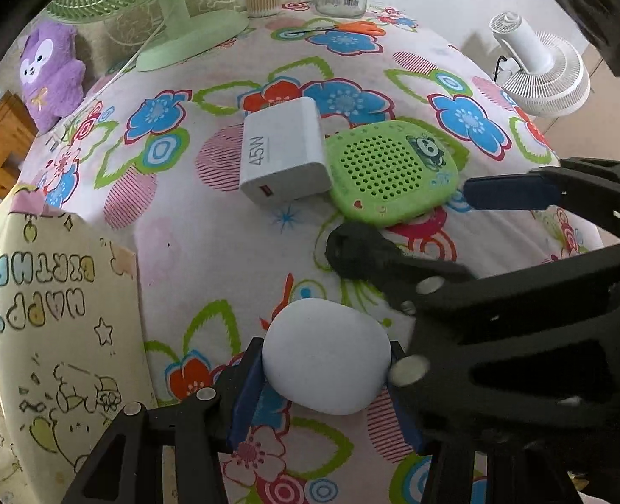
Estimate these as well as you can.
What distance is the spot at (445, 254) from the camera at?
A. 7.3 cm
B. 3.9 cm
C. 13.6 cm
C
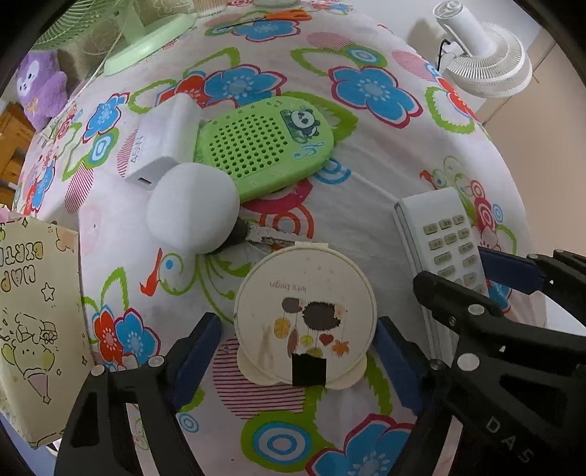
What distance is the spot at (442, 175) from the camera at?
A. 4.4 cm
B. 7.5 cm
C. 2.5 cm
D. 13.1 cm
D
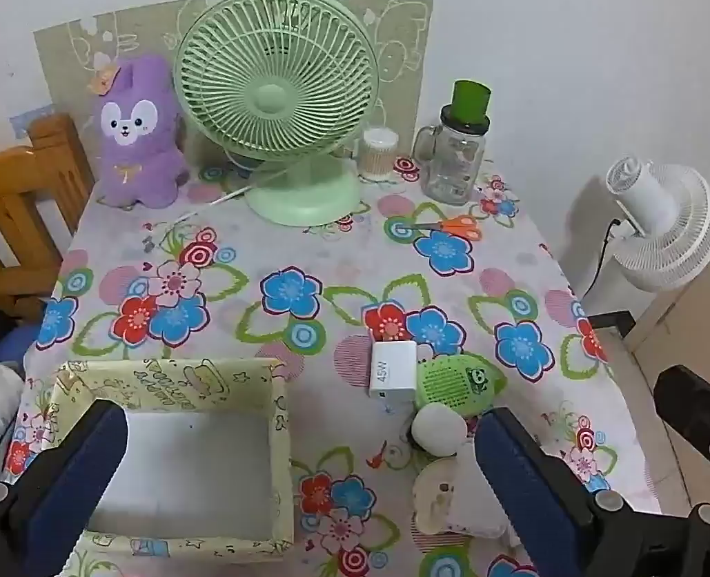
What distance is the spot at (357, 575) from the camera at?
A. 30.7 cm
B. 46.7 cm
A
